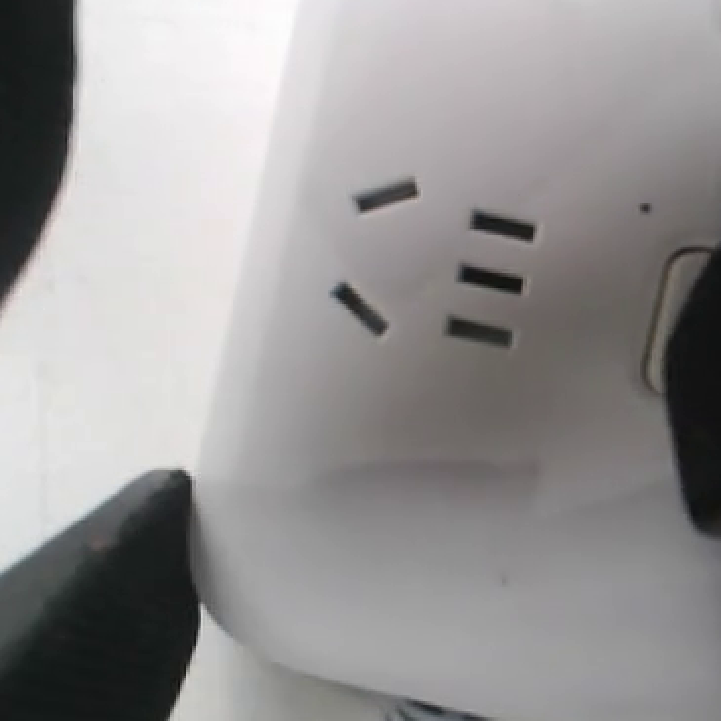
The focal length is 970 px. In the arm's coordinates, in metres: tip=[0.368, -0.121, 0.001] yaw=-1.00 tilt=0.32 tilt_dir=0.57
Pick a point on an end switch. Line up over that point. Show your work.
End switch: at (666, 313)
Where the gripper would land: (495, 577)
Gap right in the image: about 0.018 m
Gap up in the image: about 0.032 m
Image right, in the arm's axes = (cos(yaw), sin(yaw)) = (cos(-1.00), sin(-1.00)) = (0.540, -0.841)
Image up, in the arm's axes = (-sin(yaw), cos(yaw)) = (0.841, 0.540)
Move = gap right * image right + gap up * image up = 0.018 * (0.540, -0.841) + 0.032 * (0.841, 0.540) = (0.037, 0.002) m
Goal = tip + move = (0.368, -0.121) + (0.037, 0.002) = (0.405, -0.119) m
Distance to move = sqrt(0.037^2 + 0.002^2) = 0.037 m
Lined up already (within 0.02 m)? 0.037 >= 0.02, so no
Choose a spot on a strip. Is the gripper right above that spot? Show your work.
Strip: at (447, 380)
Where the gripper would land: (495, 577)
Gap right in the image: about -0.005 m
Gap up in the image: about 0.025 m
Image right, in the arm's axes = (cos(yaw), sin(yaw)) = (cos(-1.00), sin(-1.00)) = (0.540, -0.841)
Image up, in the arm's axes = (-sin(yaw), cos(yaw)) = (0.841, 0.540)
Move = gap right * image right + gap up * image up = -0.005 * (0.540, -0.841) + 0.025 * (0.841, 0.540) = (0.018, 0.018) m
Goal = tip + move = (0.368, -0.121) + (0.018, 0.018) = (0.386, -0.103) m
Distance to move = sqrt(0.018^2 + 0.018^2) = 0.025 m
Lined up (within 0.02 m)? 0.025 >= 0.02, so no
